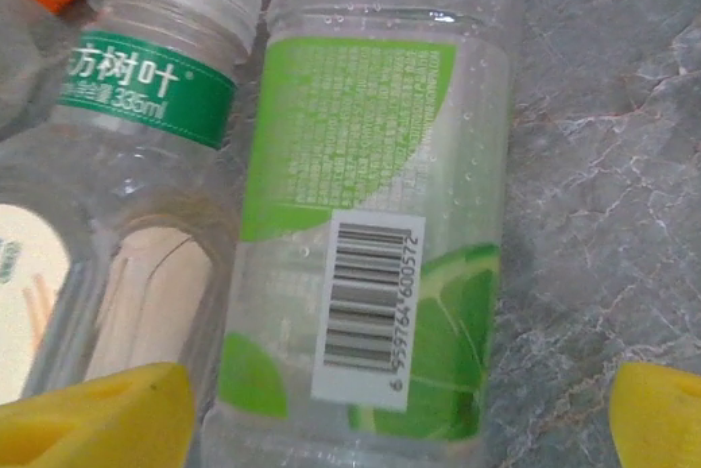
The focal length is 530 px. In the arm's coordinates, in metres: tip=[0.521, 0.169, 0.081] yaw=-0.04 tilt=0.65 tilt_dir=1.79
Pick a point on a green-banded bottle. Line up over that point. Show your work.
Green-banded bottle: pixel (151, 180)
Where the gripper would land: (401, 386)
Error right in the image ≈ -0.059 m
Error up in the image ≈ 0.042 m
Image right, in the arm's axes = (cos(yaw), sin(yaw)) = (cos(-0.04), sin(-0.04)) = (0.999, -0.040)
Image up, in the arm's axes = (-sin(yaw), cos(yaw)) = (0.040, 0.999)
Move = error right · image right + error up · image up = -0.059 · (0.999, -0.040) + 0.042 · (0.040, 0.999) = (-0.057, 0.044) m
New position = tip + move = (0.521, 0.169) + (-0.057, 0.044) = (0.464, 0.213) m
Distance to move = √((-0.057)² + 0.044²) = 0.072 m
Already lined up (within 0.02 m)? 0.072 ≥ 0.02, so no
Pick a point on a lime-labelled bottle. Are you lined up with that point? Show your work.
Lime-labelled bottle: pixel (367, 274)
Where the gripper would land: (401, 386)
Error right in the image ≈ -0.006 m
Error up in the image ≈ 0.020 m
Image right, in the arm's axes = (cos(yaw), sin(yaw)) = (cos(-0.04), sin(-0.04)) = (0.999, -0.040)
Image up, in the arm's axes = (-sin(yaw), cos(yaw)) = (0.040, 0.999)
Move = error right · image right + error up · image up = -0.006 · (0.999, -0.040) + 0.020 · (0.040, 0.999) = (-0.005, 0.020) m
New position = tip + move = (0.521, 0.169) + (-0.005, 0.020) = (0.516, 0.189) m
Distance to move = √((-0.005)² + 0.020²) = 0.021 m
Lined up (within 0.02 m)? 0.021 ≥ 0.02, so no
